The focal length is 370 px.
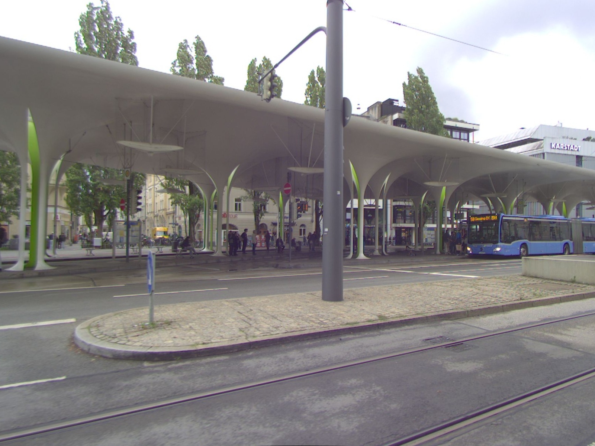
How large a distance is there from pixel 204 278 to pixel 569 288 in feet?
32.9

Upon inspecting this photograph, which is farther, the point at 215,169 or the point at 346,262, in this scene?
the point at 215,169

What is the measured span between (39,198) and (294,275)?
10.7 m

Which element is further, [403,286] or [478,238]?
[478,238]

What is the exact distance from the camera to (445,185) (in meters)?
29.3

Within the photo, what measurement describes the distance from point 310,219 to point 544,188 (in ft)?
102

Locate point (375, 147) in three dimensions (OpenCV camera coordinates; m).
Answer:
(4.39, -4.09, 20.66)

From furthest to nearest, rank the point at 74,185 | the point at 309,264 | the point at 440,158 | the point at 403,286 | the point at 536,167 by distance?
the point at 74,185 > the point at 536,167 > the point at 440,158 > the point at 309,264 > the point at 403,286

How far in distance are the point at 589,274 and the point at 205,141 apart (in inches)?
753

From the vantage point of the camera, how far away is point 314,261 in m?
18.8

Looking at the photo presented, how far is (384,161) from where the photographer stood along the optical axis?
26.3 m

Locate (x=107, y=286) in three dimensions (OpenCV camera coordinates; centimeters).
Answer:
(-509, 165, 992)

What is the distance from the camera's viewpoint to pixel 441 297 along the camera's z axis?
7.21 meters

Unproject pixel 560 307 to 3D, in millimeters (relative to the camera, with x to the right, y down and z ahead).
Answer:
(5277, 1626, 7225)

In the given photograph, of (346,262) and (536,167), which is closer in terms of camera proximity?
(346,262)

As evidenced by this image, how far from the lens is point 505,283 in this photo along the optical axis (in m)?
9.33

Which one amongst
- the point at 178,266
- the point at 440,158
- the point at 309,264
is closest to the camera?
the point at 178,266

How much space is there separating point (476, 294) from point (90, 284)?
10.2m

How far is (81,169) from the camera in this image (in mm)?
40942

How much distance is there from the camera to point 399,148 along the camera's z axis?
828 inches

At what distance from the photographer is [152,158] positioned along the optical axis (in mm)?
28005

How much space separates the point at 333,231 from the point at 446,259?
1594cm

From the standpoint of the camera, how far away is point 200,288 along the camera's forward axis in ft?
30.6
